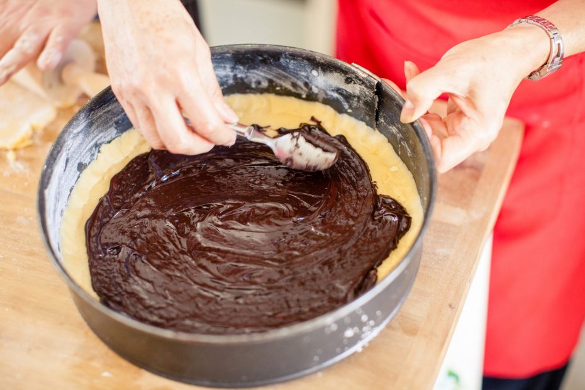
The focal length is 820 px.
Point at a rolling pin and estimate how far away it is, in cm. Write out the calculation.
Location: (65, 77)
Edge pixels: (21, 85), (105, 75)
Size in the image = √((105 − 21)² + (85 − 75)²) = 85 px
Physical size ≈ 7.4 cm
Distance = focal length × physical size ÷ size in the image = 820 × 7.4 ÷ 85 = 71.4 cm
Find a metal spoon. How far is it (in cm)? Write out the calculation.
Location: (292, 149)
Edge pixels: (229, 125), (334, 163)
Size in the image = √((334 − 229)² + (163 − 125)²) = 112 px
Physical size ≈ 8.3 cm
Distance = focal length × physical size ÷ size in the image = 820 × 8.3 ÷ 112 = 60.8 cm
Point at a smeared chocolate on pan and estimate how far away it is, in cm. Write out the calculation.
Location: (239, 237)
Edge pixels: (88, 250), (410, 219)
Size in the image = √((410 − 88)² + (250 − 219)²) = 323 px
Physical size ≈ 22.6 cm
Distance = focal length × physical size ÷ size in the image = 820 × 22.6 ÷ 323 = 57.4 cm
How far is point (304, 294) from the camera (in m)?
0.54
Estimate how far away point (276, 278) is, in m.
0.55
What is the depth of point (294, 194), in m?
0.61
